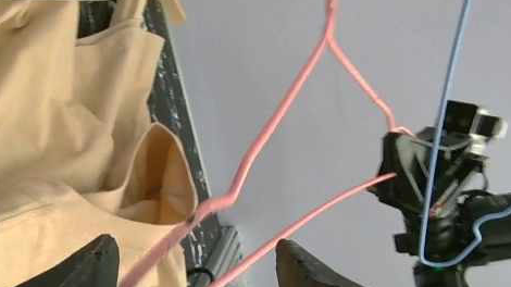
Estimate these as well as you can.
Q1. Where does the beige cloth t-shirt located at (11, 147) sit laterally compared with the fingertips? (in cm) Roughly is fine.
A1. Left: 15 cm.

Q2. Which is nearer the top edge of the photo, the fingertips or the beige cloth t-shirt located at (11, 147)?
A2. The beige cloth t-shirt located at (11, 147).

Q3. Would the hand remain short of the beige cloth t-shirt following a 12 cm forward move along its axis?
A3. Yep.

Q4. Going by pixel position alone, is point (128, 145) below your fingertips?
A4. Nope.

